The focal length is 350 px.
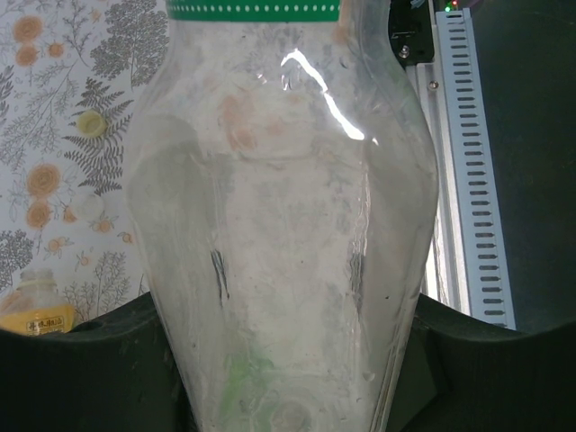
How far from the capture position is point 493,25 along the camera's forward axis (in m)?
0.41

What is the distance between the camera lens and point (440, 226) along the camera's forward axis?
36.2 cm

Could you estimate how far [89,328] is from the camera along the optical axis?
0.239ft

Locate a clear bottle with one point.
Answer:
(283, 207)

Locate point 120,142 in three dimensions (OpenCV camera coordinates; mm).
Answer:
(-192, -87, 410)

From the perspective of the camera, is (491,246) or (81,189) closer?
(491,246)

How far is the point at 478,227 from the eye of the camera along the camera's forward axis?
1.181 ft

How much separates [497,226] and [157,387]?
1.231 feet

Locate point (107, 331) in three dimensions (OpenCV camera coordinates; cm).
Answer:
(-3.5, 2.3, 7.0)

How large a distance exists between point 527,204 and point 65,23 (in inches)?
23.46

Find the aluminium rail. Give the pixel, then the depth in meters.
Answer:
[468, 171], 0.374 meters

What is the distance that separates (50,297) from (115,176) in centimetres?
14.7

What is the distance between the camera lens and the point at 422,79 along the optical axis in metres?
0.40

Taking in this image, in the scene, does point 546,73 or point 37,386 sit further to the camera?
point 546,73

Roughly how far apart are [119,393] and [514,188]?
41.1 centimetres

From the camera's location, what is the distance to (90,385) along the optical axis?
54 mm

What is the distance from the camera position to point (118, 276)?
14.77 inches

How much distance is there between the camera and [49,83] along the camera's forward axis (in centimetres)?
43.6

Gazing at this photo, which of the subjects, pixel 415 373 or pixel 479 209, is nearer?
pixel 415 373
